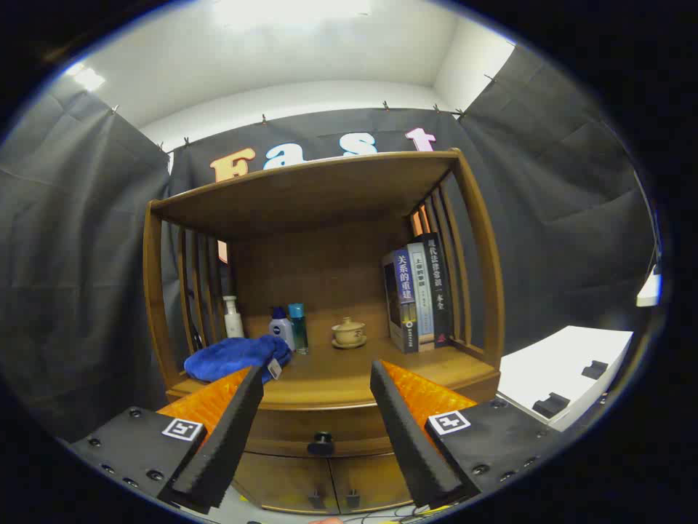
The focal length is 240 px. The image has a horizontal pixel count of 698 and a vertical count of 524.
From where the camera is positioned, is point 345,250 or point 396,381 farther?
point 345,250

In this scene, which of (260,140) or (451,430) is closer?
(451,430)

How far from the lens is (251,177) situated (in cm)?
34.3

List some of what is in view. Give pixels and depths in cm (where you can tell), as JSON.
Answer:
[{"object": "white bottle", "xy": [233, 317], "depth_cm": 54.4}, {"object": "white table", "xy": [563, 372]}, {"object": "blue cloth", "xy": [235, 356], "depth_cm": 37.3}, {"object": "dark round knob", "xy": [321, 441], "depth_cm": 24.9}, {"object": "saucer", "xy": [348, 343], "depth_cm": 55.7}]

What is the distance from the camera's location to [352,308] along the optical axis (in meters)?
0.663

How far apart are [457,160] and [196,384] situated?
674 millimetres

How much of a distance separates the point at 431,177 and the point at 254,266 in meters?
0.556

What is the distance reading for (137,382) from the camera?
0.567 m

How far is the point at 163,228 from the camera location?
102.8cm

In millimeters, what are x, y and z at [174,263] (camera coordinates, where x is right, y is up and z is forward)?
(-931, -1, 1039)

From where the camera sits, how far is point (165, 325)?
0.319m

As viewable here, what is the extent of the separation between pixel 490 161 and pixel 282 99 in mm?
1691

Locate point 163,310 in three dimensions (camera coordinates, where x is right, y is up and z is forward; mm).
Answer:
(-330, -98, 324)

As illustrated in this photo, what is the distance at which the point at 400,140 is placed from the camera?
133.2cm

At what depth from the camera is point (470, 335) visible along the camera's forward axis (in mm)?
395

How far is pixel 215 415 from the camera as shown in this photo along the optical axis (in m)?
0.073

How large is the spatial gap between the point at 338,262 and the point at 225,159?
122.8 cm

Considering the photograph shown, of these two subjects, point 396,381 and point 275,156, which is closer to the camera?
point 396,381
